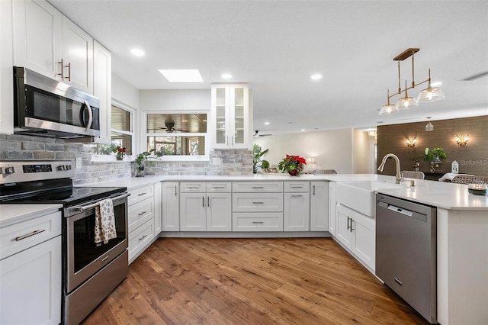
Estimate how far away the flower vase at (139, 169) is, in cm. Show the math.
Edge pixels: (136, 161), (136, 177)
Real size ≈ 25.4 cm
Apparent size = 177 - 161 = 16 px
Focal length ≈ 220 px
Distance = focal length × real size / apparent size = 220 × 25.4 / 16 = 349.2 cm
